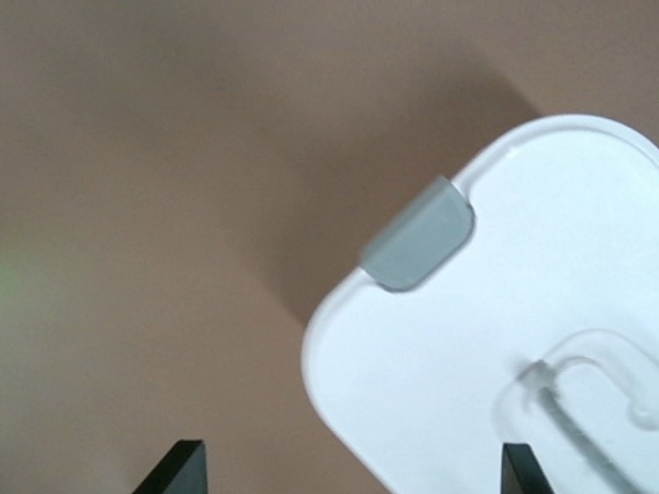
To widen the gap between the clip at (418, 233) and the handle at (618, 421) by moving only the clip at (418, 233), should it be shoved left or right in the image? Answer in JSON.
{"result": "left"}

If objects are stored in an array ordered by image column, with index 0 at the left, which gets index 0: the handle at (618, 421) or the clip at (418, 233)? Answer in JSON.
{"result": "the clip"}

